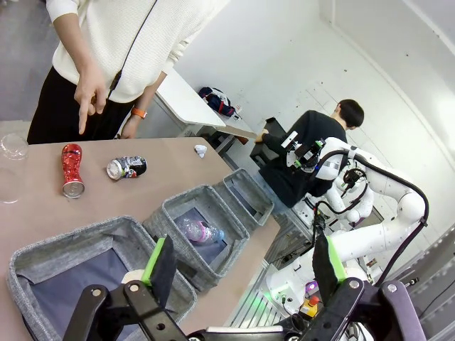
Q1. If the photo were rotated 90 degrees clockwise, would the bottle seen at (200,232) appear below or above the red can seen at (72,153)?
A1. Below.

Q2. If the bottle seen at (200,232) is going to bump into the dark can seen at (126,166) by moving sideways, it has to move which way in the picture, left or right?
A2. Left.

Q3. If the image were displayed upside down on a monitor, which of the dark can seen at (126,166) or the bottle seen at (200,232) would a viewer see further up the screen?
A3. The bottle.

